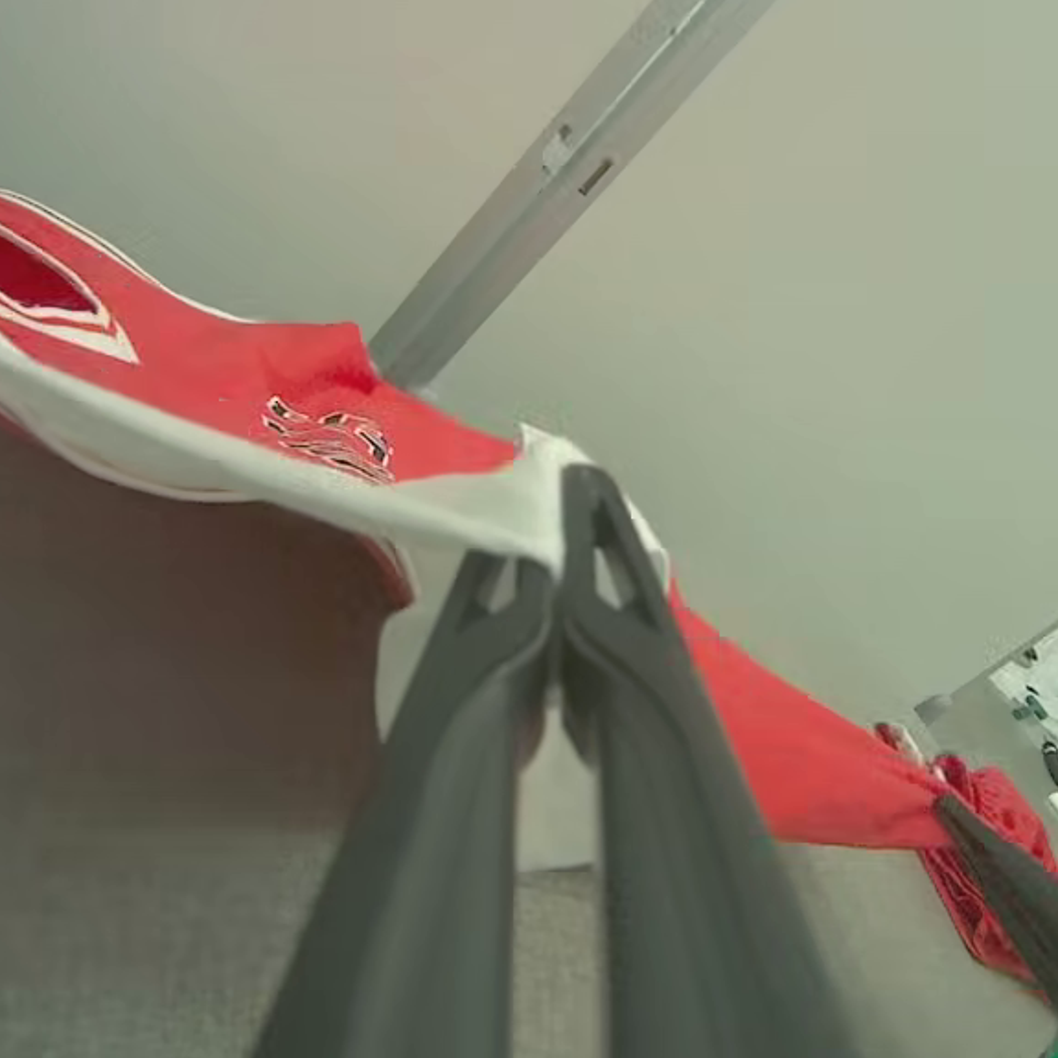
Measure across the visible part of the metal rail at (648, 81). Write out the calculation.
Real size ≈ 7.2 cm
Opposite edges: (611, 48), (678, 108)
Apparent size = √((678 - 611)² + (108 - 48)²) = 90 px
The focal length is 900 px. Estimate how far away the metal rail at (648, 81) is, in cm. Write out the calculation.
Depth = focal length · real size / apparent size = 900 · 7.2 / 90 = 72.0 cm
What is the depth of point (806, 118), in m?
0.739
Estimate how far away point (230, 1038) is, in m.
0.201
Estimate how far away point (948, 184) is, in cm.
80.7
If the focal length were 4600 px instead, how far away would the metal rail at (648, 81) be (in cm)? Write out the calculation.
Depth = focal length · real size / apparent size = 4600 · 7.2 / 90 = 368.0 cm
